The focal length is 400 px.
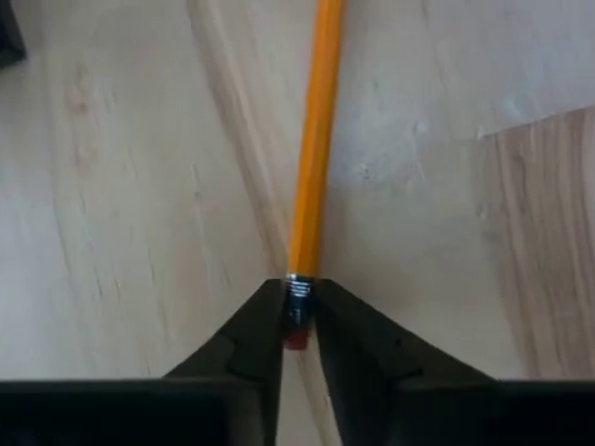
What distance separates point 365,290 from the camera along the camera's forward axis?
0.346 feet

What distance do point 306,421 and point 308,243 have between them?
0.048 metres

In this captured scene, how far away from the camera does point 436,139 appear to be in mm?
105

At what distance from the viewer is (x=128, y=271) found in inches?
4.23

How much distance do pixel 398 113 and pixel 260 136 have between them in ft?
0.118

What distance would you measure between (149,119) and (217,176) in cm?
2.5

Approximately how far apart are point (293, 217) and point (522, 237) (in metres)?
0.057

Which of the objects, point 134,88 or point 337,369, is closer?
point 337,369

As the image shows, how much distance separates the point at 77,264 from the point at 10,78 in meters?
0.058

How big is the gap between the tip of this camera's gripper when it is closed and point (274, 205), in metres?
0.026

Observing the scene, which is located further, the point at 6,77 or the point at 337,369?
the point at 6,77

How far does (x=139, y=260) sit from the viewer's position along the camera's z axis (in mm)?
107

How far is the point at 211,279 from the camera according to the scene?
0.350ft

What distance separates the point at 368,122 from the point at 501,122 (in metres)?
0.033

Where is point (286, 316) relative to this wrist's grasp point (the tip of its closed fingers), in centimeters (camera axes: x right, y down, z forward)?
(-0.3, 0.1, -1.9)

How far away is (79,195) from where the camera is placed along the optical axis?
0.108m

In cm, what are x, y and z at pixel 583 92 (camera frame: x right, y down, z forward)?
(7.0, -3.2, 10.4)

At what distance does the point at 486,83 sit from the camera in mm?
105

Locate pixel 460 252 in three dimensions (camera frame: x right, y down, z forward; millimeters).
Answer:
(41, 7, 105)

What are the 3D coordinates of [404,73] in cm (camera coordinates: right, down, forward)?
(2.7, -3.8, 10.5)

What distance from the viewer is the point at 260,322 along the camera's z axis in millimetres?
77

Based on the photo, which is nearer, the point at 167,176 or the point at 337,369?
the point at 337,369

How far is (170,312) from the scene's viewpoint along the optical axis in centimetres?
10.7

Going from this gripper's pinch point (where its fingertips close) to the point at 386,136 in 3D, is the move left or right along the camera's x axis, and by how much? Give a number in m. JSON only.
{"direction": "right", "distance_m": 0.022}
